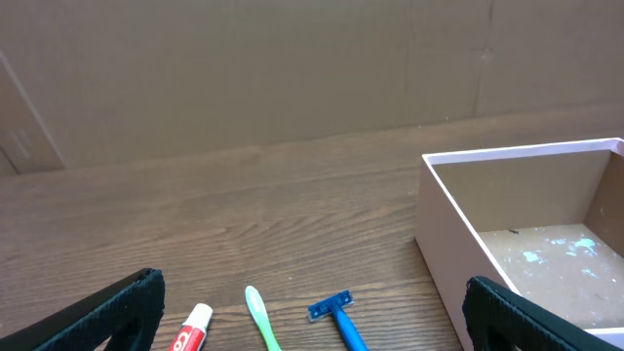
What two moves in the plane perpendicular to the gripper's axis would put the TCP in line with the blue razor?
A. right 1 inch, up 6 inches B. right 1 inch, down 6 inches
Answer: B. right 1 inch, down 6 inches
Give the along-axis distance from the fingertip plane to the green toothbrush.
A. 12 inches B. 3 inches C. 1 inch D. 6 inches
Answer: D. 6 inches
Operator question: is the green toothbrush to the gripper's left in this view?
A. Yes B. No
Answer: A. Yes
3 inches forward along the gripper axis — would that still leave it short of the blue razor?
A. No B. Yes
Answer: B. Yes
